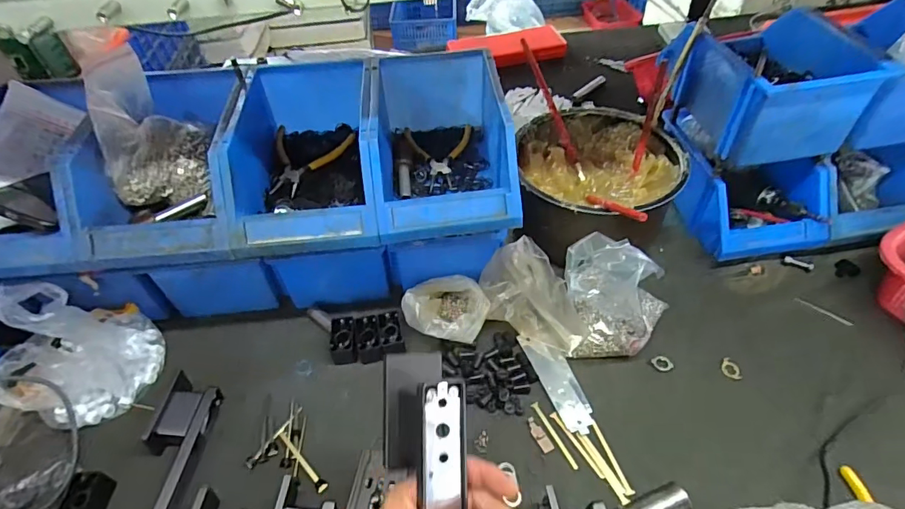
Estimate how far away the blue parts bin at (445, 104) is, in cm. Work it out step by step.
Endpoints: (444, 52), (444, 236)
Real size ≈ 22.1 cm
Size in pixels = 236 - 52 = 184 px
Focal length ≈ 480 px
Depth = focal length * real size / size in pixels = 480 * 22.1 / 184 = 57.7 cm
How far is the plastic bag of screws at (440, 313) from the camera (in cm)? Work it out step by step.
Endpoints: (401, 308), (490, 308)
Real size ≈ 11.5 cm
Size in pixels = 490 - 401 = 89 px
Depth = focal length * real size / size in pixels = 480 * 11.5 / 89 = 62.0 cm
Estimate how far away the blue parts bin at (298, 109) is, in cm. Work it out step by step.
Endpoints: (298, 64), (298, 253)
Real size ≈ 22.3 cm
Size in pixels = 253 - 64 = 189 px
Depth = focal length * real size / size in pixels = 480 * 22.3 / 189 = 56.6 cm
